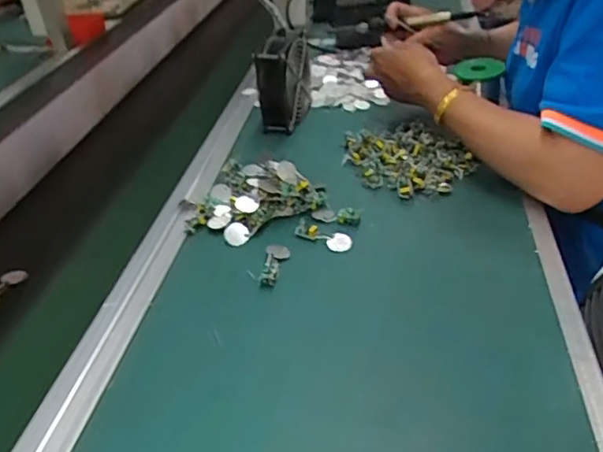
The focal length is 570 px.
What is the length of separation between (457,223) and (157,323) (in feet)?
1.064

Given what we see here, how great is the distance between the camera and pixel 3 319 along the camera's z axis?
1.856 ft

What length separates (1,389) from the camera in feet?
1.779

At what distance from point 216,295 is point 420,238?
0.736ft

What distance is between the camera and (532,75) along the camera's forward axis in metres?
0.592

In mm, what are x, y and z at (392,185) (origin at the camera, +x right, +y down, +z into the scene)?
(106, -48, 667)

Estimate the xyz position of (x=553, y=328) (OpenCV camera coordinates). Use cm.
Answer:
(21.3, 8.7, 48.2)

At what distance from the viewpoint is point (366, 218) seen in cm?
61.2

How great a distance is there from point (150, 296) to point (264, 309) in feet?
0.370

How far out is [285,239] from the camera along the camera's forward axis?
0.600 meters

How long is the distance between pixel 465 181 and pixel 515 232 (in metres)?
0.102

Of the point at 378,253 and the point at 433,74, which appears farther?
the point at 433,74

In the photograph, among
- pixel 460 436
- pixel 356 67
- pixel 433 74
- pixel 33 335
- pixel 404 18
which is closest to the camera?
pixel 460 436

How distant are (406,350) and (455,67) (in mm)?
432

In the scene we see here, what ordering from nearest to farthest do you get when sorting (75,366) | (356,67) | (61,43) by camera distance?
1. (75,366)
2. (356,67)
3. (61,43)

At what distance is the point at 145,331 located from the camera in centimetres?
51.1

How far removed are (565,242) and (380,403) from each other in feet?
1.086

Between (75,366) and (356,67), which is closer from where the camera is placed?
(75,366)

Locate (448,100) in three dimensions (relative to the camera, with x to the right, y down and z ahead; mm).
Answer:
(166, -141, 641)

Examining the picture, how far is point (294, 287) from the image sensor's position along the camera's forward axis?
1.798 ft

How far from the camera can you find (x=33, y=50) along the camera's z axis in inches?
52.71

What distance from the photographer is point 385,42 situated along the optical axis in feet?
2.624

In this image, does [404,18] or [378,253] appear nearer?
[378,253]
